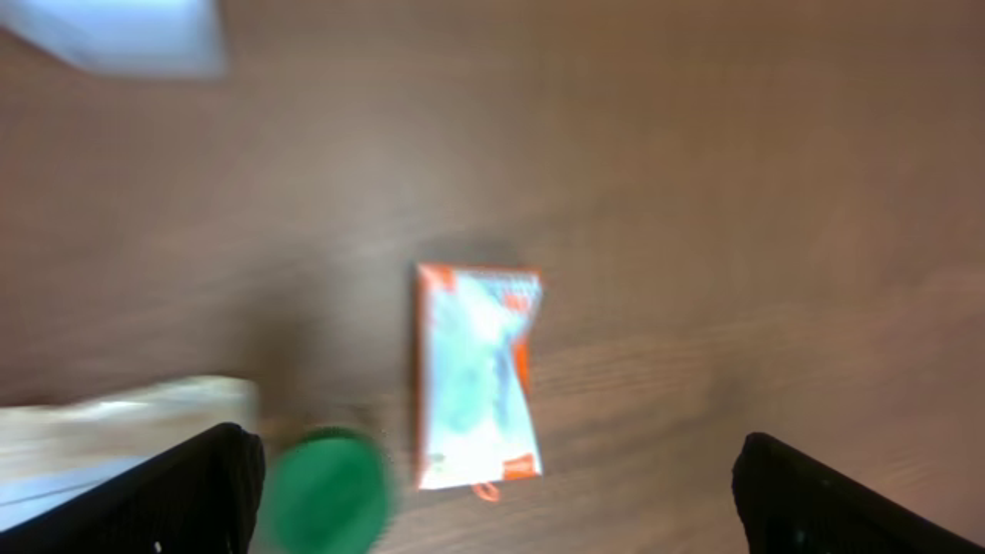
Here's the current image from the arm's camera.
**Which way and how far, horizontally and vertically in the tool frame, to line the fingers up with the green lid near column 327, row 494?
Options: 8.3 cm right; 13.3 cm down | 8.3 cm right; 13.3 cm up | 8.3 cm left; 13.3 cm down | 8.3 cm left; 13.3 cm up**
8.3 cm left; 13.3 cm down

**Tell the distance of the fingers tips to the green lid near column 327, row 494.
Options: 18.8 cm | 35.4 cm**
18.8 cm

